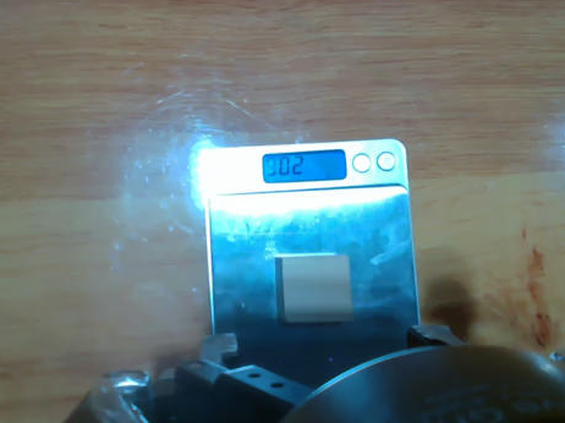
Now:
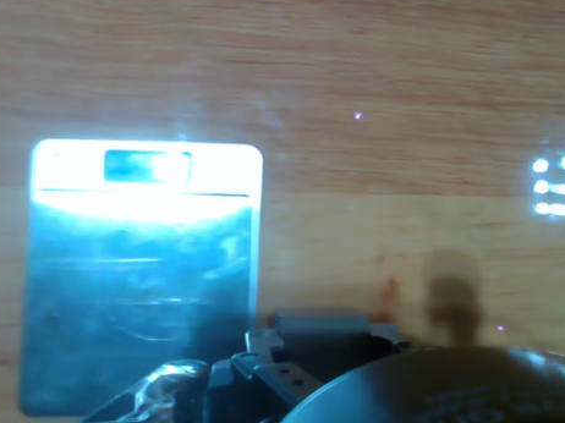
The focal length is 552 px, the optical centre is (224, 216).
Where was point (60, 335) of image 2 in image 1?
[246, 327]
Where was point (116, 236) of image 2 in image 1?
[287, 232]
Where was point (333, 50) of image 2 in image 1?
[456, 45]
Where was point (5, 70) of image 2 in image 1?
[162, 91]
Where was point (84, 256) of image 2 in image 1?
[261, 252]
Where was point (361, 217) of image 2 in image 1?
[500, 195]
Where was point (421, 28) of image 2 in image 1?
[533, 18]
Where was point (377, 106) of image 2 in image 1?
[502, 92]
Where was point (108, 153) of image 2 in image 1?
[265, 157]
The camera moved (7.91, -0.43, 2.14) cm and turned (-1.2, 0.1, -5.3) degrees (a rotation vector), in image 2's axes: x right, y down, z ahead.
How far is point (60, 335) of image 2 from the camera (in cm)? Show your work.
Same point in image 1: (246, 327)
Lens distortion: small
Corrected for the turn = (246, 327) rotated by (1.2, -0.1, 5.3) degrees = (235, 317)
Shift in x = 235 - 60 = 175 px
Pixels from centre = 235 - 224 = 11 px
Depth = (focal length · move right - pixels from centre · move ahead) / shift = (552 · 7.91 - 11 · 2.14) / 175 = (4366.32 - 23.54) / 175 = 4342.78 / 175 = 24.8 cm
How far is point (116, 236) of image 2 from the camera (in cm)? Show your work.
Same point in image 1: (287, 232)
Lens distortion: small
Corrected for the turn = (287, 232) rotated by (1.2, -0.1, 5.3) degrees = (285, 226)
Shift in x = 285 - 116 = 169 px
Pixels from centre = 285 - 224 = 61 px
Depth = (focal length · move right - pixels from centre · move ahead) / shift = (552 · 7.91 - 61 · 2.14) / 169 = (4366.32 - 130.54) / 169 = 4235.78 / 169 = 25.1 cm
